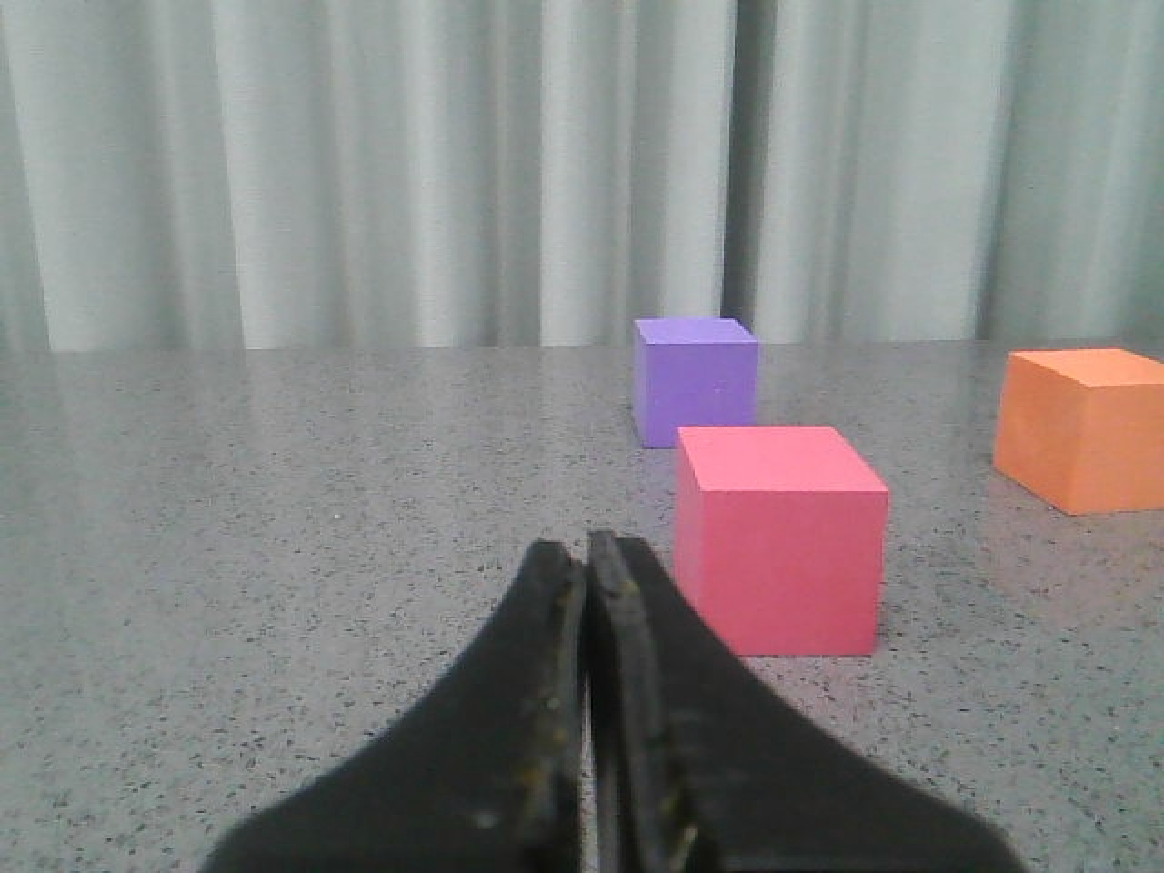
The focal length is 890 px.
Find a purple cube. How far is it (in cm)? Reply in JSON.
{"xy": [693, 362], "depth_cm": 47.9}
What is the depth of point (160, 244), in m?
0.699
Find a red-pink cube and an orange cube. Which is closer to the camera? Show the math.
Red-pink cube: pixel (782, 510), depth ≈ 28.6 cm
Orange cube: pixel (1081, 410), depth ≈ 40.1 cm
Depths: 28.6 < 40.1
Answer: red-pink cube
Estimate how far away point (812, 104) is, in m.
0.681
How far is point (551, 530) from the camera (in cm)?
39.4
